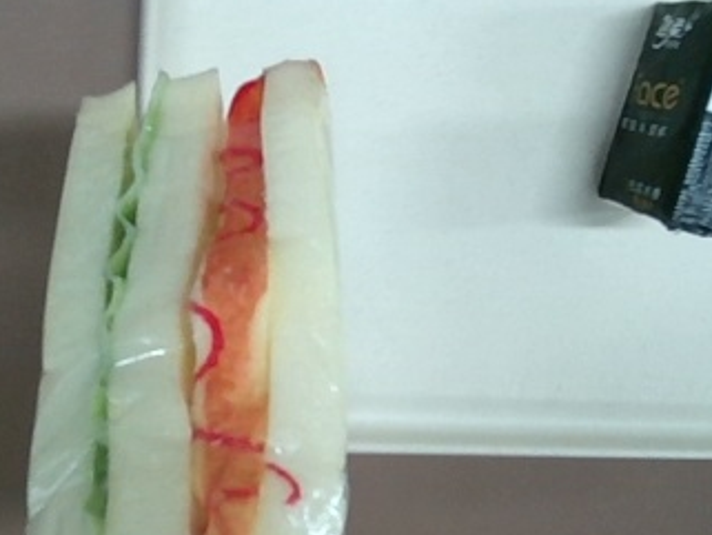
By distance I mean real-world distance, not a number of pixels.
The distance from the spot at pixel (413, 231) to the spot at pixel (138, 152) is 17.5 cm.
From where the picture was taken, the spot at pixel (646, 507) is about 37.6 cm away.
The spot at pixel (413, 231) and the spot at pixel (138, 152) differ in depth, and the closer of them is the spot at pixel (138, 152).
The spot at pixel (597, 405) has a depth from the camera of 35.6 cm.
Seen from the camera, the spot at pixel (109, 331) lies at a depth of 13.0 cm.
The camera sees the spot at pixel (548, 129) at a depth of 32.0 cm.
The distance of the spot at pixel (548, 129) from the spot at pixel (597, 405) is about 11.6 cm.
